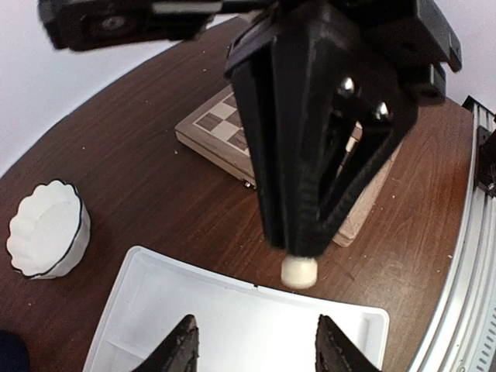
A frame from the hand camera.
Straight-line distance, gripper fingertips to the white scalloped bowl seen at (45, 229)?
[A] 14 inches [B] 53 inches [C] 27 inches
Answer: [A] 14 inches
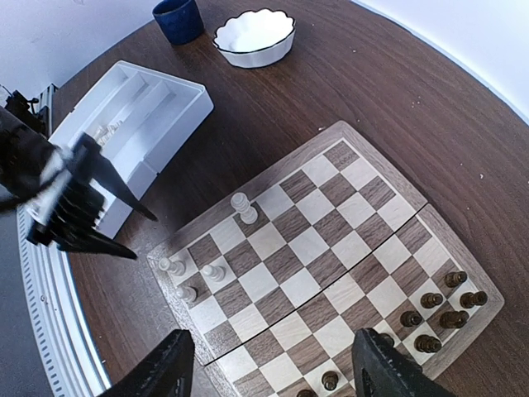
Straight-line distance, gripper fingertips to the tray seen at (140, 116)?
[A] 17 inches [B] 10 inches
Answer: [A] 17 inches
